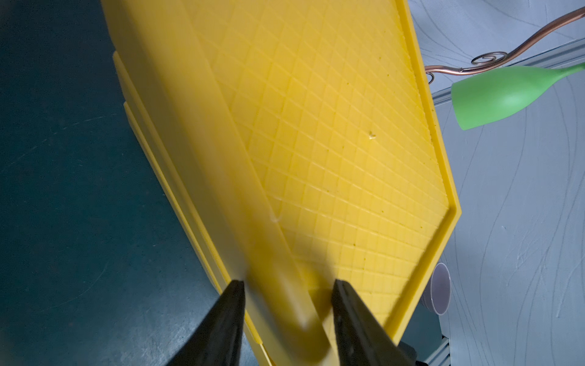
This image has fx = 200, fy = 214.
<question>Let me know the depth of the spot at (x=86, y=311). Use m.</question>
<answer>It's 0.200 meters away.</answer>
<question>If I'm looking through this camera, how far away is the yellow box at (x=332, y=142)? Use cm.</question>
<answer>That's 10.0 centimeters.</answer>
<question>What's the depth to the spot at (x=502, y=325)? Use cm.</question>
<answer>54.5 centimeters, roughly.</answer>
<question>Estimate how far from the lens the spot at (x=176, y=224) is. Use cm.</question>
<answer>Roughly 24.8 centimeters from the viewpoint.</answer>
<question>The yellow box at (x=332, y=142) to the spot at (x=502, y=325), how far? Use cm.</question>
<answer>Somewhere around 80.4 centimeters.</answer>
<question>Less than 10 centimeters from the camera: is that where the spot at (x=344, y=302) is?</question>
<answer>Yes.</answer>
